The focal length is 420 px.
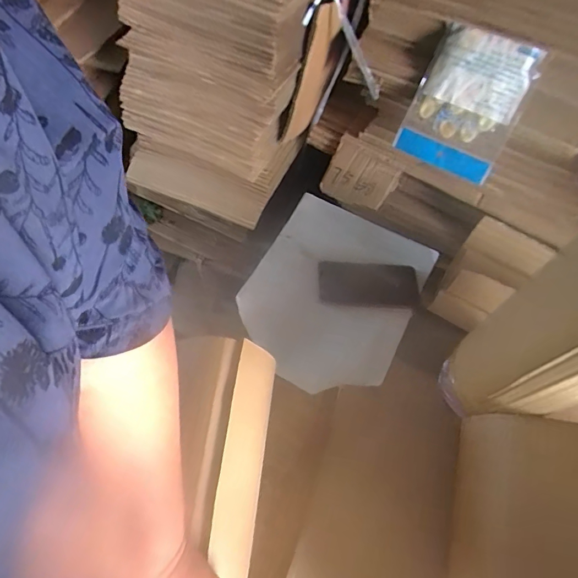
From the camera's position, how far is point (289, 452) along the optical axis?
0.58 metres

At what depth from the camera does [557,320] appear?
0.37 meters

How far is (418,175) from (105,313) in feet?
1.83

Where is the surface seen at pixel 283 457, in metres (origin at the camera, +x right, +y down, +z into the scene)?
(-0.008, 0.230, 0.580)

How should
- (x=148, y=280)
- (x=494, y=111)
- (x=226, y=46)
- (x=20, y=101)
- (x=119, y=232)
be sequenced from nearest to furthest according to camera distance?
(x=20, y=101), (x=119, y=232), (x=148, y=280), (x=494, y=111), (x=226, y=46)

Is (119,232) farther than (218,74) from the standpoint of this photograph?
No

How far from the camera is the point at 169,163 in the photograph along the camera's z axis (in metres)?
0.76

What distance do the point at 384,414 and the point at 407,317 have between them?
15.0 centimetres

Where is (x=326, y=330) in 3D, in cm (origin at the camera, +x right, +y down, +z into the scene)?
(5.8, 6.3, 65.3)

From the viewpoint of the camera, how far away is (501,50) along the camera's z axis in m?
0.49

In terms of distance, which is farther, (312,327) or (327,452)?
(312,327)

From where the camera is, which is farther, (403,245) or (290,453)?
(403,245)

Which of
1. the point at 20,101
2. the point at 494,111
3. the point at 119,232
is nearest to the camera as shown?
the point at 20,101

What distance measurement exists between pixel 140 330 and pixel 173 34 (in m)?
0.52

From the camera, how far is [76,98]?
0.19 meters

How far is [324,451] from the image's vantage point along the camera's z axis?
22.91 inches

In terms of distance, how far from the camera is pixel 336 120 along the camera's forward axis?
74.1 centimetres

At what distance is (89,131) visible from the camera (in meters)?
0.19

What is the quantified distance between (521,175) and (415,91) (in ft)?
0.61

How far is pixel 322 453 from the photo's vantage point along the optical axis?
1.907 ft

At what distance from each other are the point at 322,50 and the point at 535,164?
1.112 feet

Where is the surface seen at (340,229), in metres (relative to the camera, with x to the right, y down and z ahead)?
(0.089, -0.102, 0.730)

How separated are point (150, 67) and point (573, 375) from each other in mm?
706
